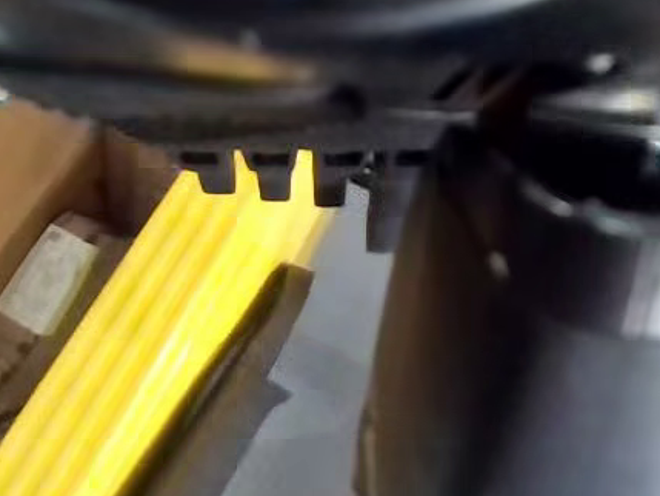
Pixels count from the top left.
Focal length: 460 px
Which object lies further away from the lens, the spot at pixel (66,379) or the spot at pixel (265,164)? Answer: The spot at pixel (66,379) is the more distant one.
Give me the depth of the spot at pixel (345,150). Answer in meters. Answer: I'd estimate 0.073 meters.
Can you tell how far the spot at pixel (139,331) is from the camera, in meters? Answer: About 0.225 meters from the camera.
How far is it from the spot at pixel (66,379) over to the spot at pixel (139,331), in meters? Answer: approx 0.040 meters
